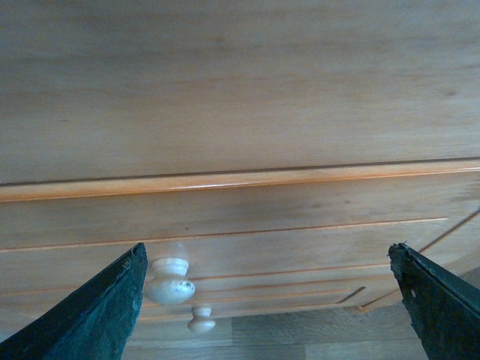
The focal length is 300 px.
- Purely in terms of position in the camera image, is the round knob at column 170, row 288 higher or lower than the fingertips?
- lower
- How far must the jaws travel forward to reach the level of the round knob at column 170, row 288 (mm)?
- 20 mm
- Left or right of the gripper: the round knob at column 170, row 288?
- left
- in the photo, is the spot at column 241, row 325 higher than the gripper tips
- no
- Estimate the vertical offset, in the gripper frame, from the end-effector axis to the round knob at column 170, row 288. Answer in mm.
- 43 mm down
